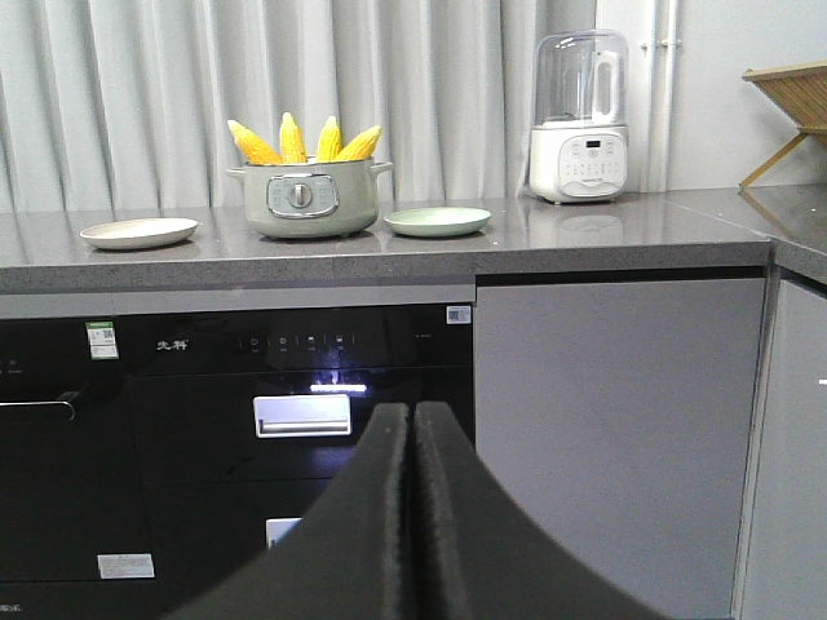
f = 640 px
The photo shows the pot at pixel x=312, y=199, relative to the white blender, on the left.
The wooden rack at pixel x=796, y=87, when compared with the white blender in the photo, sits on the right.
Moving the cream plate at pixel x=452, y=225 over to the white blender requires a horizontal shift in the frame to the right.
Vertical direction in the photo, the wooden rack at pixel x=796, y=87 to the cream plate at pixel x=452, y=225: down.
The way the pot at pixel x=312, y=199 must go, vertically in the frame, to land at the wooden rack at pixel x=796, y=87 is up.
